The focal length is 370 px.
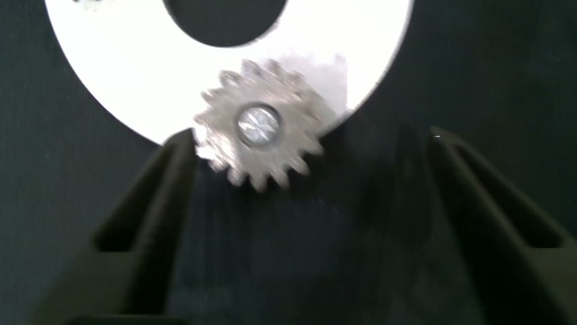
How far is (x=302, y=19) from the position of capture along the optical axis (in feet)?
0.45

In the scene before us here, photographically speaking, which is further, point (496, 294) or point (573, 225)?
point (573, 225)

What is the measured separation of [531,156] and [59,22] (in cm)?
19.4

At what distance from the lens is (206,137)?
0.441 feet

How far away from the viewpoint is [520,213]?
89mm

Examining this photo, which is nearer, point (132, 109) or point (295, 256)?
point (132, 109)

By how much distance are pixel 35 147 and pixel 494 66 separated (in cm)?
19.3

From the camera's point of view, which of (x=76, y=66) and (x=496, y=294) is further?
(x=76, y=66)

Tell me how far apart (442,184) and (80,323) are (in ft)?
0.33

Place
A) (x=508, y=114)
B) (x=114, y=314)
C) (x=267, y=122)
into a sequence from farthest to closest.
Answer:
(x=508, y=114) → (x=267, y=122) → (x=114, y=314)

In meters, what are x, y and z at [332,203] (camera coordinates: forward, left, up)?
(0.159, -0.018, -0.017)

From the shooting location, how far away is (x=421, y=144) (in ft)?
0.50

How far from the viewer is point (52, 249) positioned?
0.535 ft

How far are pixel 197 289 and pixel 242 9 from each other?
0.401ft

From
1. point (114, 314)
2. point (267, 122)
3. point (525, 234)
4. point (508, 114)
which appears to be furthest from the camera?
point (508, 114)

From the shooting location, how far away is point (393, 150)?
154 millimetres

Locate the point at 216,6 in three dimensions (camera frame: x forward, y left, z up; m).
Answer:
(0.138, 0.028, 0.060)

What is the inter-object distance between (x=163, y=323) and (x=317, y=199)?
0.10 metres

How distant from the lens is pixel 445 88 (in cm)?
14.8

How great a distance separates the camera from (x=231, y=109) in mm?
128

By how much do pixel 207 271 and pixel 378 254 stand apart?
0.08 metres

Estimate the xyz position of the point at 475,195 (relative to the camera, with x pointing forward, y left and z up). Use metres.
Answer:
(0.095, -0.048, -0.008)

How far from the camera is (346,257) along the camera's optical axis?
0.16 m
